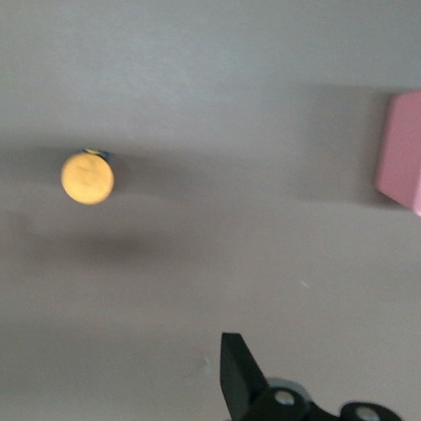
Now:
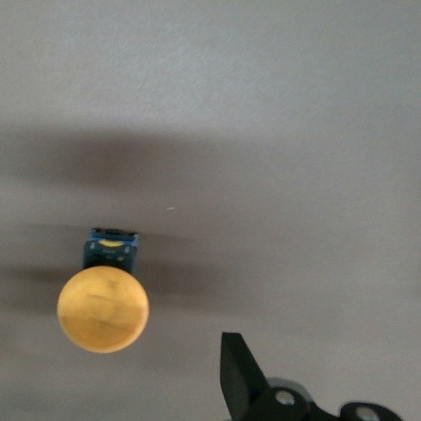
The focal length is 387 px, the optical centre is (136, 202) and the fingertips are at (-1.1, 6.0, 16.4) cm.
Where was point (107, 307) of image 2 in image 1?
[89, 175]
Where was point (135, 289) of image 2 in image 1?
[106, 167]
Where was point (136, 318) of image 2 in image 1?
[106, 182]
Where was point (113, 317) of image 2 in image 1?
[93, 181]
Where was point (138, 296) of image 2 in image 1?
[107, 170]
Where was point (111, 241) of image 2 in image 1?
[94, 151]
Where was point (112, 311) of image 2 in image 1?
[92, 177]
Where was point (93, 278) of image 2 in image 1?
[81, 158]
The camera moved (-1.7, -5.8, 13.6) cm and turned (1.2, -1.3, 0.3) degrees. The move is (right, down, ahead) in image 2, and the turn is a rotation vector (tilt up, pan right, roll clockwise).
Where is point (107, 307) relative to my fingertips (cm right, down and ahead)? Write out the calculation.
In image 1: (89, 175)
Lens distortion: small
Without the rotation = (89, 175) rotated by (-1.2, 1.3, -0.3) degrees = (98, 183)
Shift in y = 183 - 307 = -124 px
Pixels from centre = 183 - 202 = -19 px
Depth = (focal length · move down - pixels from centre · move ahead) / shift = (387 · (-5.8) - (-19) · 13.6) / (-124) = (-2244.6 - (-258.4)) / (-124) = -1986.2 / (-124) = 16.0 cm
Right of the camera = (x - centre x) · depth / focal length = (107 - 136) · 16.0 / 387 = -1.2 cm
Down from the camera = (y - centre y) · depth / focal length = (307 - 202) · 16.0 / 387 = 4.3 cm
Offset = (right, down, depth) - fingertips = (-1.2, 4.3, 16.0) - (-1.1, 6.0, 16.4) = (-0.1, -1.7, -0.4) cm
Between the fingers? maybe
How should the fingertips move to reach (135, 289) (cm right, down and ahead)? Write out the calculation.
In image 1: (106, 167)
Lens distortion: small
Without the rotation = (106, 167) rotated by (-1.2, 1.3, -0.3) degrees = (115, 175)
Shift in y = 175 - 289 = -114 px
Pixels from centre = 175 - 202 = -27 px
Depth = (focal length · move down - pixels from centre · move ahead) / shift = (387 · (-5.8) - (-27) · 13.6) / (-114) = (-2244.6 - (-367.2)) / (-114) = -1877.4 / (-114) = 16.5 cm
Right of the camera = (x - centre x) · depth / focal length = (135 - 136) · 16.5 / 387 = 0.0 cm
Down from the camera = (y - centre y) · depth / focal length = (289 - 202) · 16.5 / 387 = 3.7 cm
Offset = (right, down, depth) - fingertips = (0.0, 3.7, 16.5) - (-1.1, 6.0, 16.4) = (1.1, -2.3, 0.1) cm
Between the fingers? no
